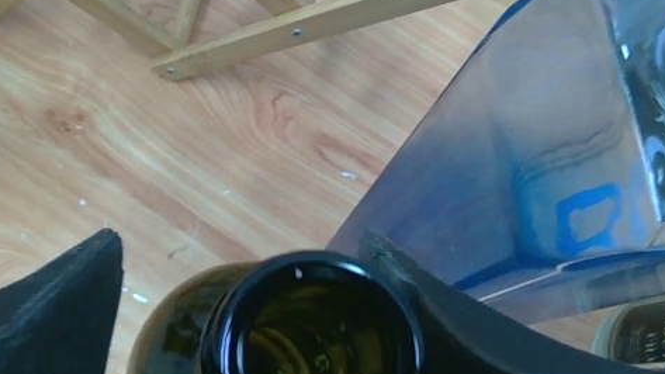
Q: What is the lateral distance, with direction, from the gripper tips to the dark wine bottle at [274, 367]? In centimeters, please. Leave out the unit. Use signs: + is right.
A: +0.8
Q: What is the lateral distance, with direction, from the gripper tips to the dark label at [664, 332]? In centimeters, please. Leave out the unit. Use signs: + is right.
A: +20.6
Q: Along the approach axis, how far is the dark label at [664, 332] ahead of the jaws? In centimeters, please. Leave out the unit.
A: 4.9
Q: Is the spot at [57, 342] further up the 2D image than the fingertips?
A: no
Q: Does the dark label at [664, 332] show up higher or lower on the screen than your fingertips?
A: lower
